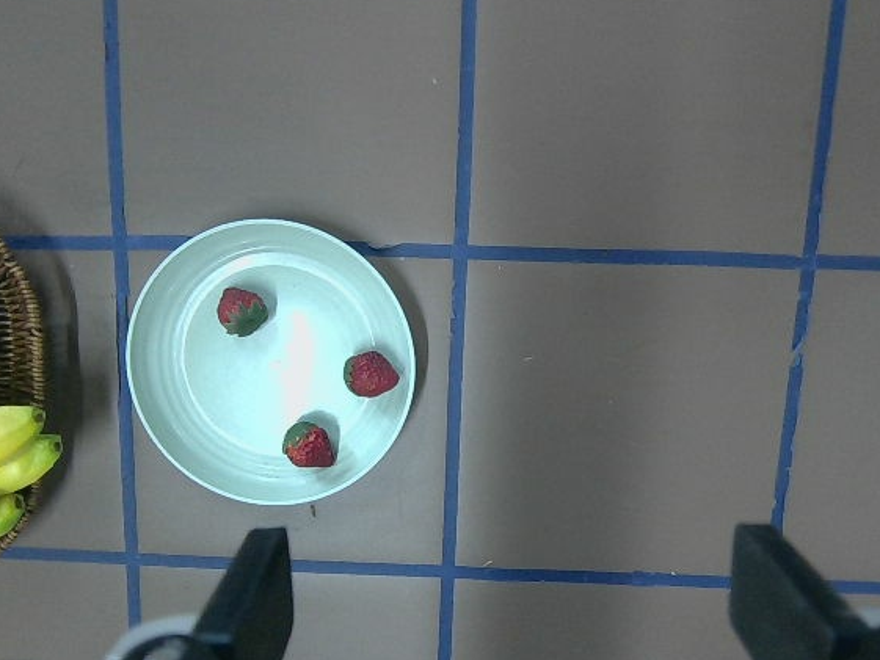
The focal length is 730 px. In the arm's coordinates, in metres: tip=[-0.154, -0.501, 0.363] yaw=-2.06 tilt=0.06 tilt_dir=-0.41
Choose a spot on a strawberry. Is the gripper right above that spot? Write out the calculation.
Strawberry: at (243, 314)
Going straight down, the gripper lands at: (487, 342)
Error right in the image ≈ -0.161 m
Error up in the image ≈ 0.025 m
Image right, in the arm's axes = (cos(yaw), sin(yaw)) = (cos(-2.06), sin(-2.06)) = (-0.470, -0.883)
Image up, in the arm's axes = (-sin(yaw), cos(yaw)) = (0.883, -0.470)
Move = error right × image right + error up × image up = -0.161 × (-0.470, -0.883) + 0.025 × (0.883, -0.470) = (0.098, 0.130) m
Goal = tip + move = (-0.154, -0.501) + (0.098, 0.130) = (-0.056, -0.371) m
Distance to move = √(0.098² + 0.130²) = 0.163 m
Lined up (within 0.02 m)? 0.163 ≥ 0.02, so no
